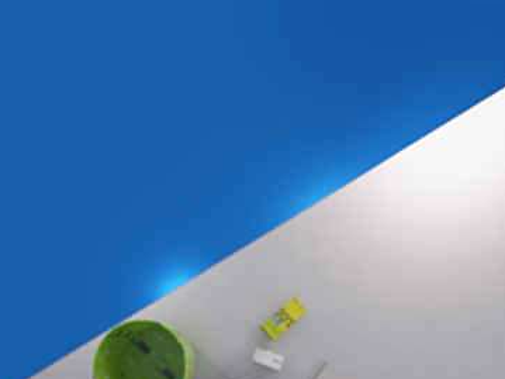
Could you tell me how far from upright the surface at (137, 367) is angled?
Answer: 90 degrees.
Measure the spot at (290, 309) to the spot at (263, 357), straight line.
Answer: 7.7 cm.
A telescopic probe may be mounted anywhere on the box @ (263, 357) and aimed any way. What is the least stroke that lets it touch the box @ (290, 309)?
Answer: 1.5 cm.
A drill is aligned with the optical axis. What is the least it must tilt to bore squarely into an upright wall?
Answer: 75 degrees.
